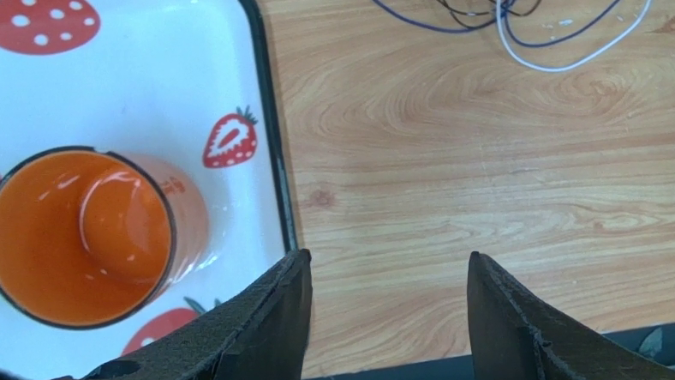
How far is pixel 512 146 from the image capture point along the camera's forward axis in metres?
0.358

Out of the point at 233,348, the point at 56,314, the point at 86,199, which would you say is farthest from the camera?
the point at 86,199

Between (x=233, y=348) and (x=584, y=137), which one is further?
(x=584, y=137)

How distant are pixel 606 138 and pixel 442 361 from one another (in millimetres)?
186

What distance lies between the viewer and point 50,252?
31.9 centimetres

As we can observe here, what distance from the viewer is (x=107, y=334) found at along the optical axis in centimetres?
36.0

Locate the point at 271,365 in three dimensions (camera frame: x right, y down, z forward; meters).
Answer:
(-0.011, 0.031, 0.100)

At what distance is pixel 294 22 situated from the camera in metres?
0.358

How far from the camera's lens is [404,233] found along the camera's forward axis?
0.361 m

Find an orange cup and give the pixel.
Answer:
[80, 237]

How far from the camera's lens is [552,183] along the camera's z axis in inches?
14.11

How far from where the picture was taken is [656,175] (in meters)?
0.357

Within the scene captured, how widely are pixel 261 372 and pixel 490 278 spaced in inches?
2.05

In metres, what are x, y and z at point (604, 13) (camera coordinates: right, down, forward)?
(0.178, -0.118, 0.355)

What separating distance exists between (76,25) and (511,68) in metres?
0.274

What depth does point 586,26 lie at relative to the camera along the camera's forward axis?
1.157ft

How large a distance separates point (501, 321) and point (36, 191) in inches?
10.63

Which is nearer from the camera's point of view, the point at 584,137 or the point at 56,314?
the point at 56,314
